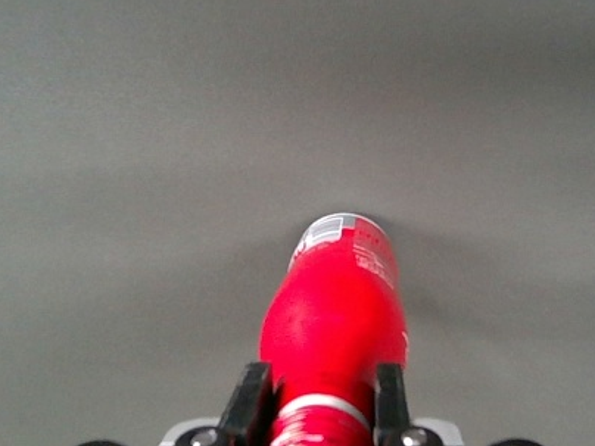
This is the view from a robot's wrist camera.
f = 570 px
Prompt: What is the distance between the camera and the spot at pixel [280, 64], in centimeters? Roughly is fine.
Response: Its depth is about 26 centimeters.

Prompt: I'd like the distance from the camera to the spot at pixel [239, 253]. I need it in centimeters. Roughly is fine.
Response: 29 centimeters, roughly.

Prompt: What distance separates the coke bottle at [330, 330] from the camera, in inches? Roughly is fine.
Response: Roughly 6 inches.

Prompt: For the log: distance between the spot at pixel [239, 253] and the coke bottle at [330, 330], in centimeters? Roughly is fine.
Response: About 13 centimeters.

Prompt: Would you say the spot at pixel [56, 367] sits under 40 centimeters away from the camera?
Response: Yes

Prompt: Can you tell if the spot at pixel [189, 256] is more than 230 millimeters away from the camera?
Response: Yes

